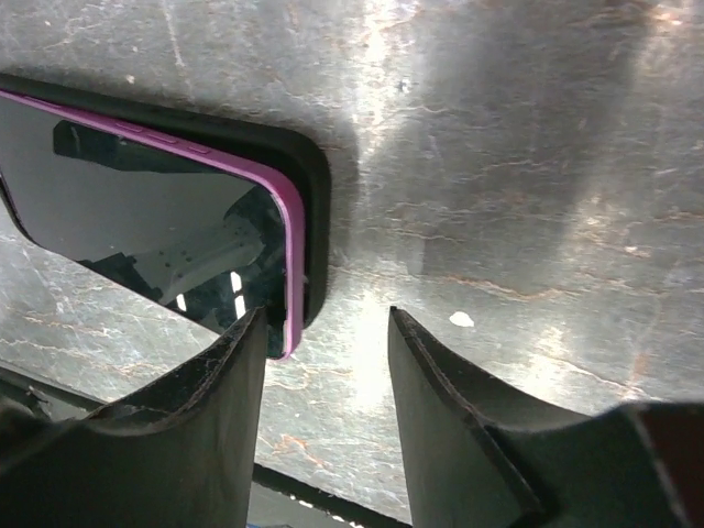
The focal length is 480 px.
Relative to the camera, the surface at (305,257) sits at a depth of 14.9 cm.
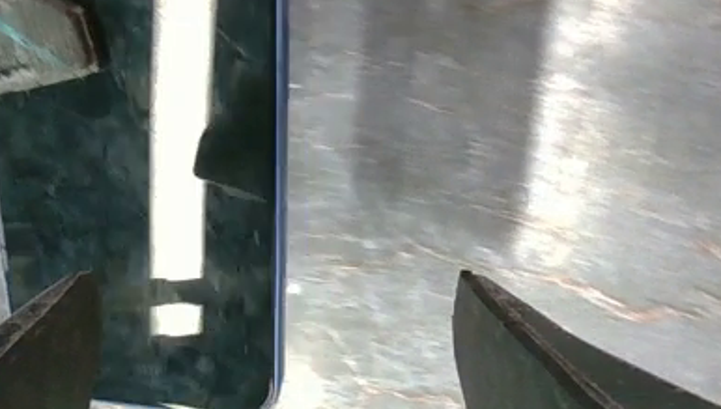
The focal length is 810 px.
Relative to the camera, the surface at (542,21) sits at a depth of 20.9 cm.
